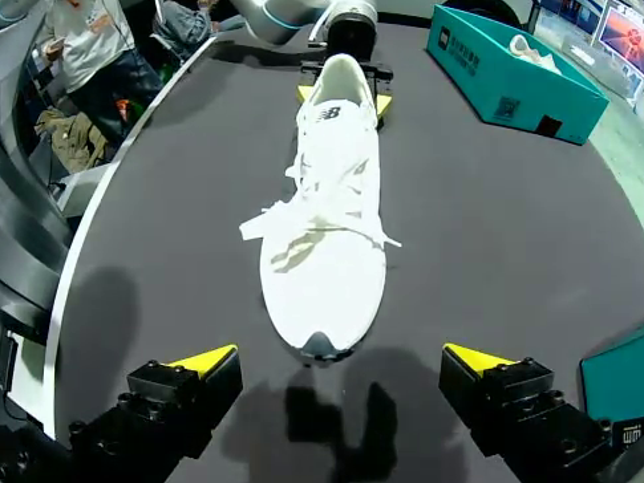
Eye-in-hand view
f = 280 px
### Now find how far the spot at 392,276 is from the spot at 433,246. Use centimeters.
5.8 centimeters

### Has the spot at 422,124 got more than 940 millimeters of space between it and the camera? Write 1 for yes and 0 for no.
0

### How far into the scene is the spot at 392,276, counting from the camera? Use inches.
10.1 inches

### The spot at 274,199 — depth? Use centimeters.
30.9 centimeters

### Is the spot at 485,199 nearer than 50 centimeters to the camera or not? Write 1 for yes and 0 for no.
1

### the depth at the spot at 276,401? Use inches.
7.9 inches

